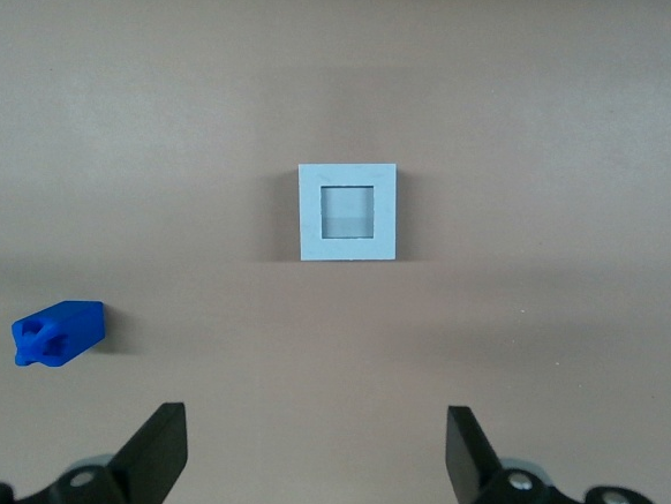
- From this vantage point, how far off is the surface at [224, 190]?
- 49.6 centimetres.
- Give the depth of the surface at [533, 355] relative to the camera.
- 51.6 centimetres.
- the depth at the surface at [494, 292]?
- 50.5 centimetres.
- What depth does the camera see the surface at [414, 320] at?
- 51.3 centimetres.
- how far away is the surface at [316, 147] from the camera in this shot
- 48.6 centimetres.
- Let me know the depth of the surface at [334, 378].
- 52.6 centimetres.
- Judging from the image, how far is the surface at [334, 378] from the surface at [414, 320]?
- 11.7 centimetres.
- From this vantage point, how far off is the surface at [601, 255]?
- 49.5 centimetres.
